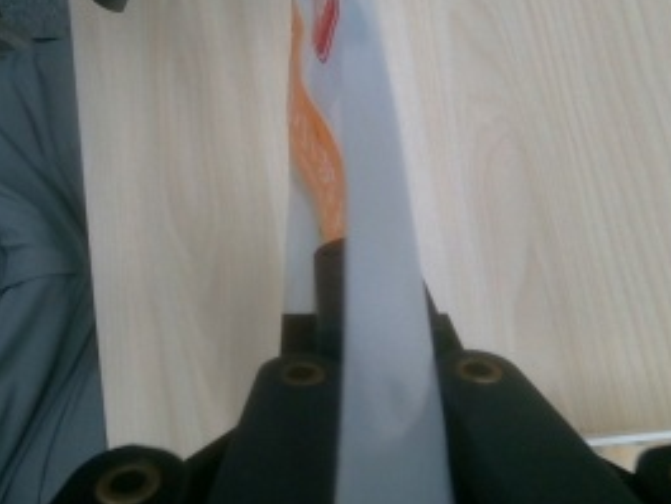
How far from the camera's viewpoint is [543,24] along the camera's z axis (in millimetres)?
358

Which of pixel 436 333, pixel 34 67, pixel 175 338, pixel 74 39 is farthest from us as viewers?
pixel 34 67

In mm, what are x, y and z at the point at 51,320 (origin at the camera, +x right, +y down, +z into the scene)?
(-187, 45, 352)

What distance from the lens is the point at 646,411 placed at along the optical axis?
12.83 inches

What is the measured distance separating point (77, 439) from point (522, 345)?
297mm

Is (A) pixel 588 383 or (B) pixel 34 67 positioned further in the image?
(B) pixel 34 67

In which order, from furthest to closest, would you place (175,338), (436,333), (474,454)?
(175,338), (436,333), (474,454)

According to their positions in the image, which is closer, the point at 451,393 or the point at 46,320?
the point at 451,393

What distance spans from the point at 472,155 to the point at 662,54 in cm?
14.4

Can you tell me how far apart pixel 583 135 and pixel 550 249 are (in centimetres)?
7.7

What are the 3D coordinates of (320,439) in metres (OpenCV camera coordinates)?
(-0.002, 0.022, 0.064)

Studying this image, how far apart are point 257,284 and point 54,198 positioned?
0.164 meters

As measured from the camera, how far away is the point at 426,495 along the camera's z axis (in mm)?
68

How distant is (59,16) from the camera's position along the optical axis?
96.7cm

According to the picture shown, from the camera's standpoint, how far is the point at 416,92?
0.346 m

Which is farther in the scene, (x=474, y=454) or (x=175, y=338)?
(x=175, y=338)

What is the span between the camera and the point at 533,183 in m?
0.342

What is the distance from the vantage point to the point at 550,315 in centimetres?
33.1

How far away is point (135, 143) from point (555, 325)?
0.898ft

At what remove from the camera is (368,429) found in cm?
7.5

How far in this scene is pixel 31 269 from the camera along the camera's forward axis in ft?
1.124

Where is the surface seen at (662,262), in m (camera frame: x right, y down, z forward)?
(0.196, 0.006, 0.341)
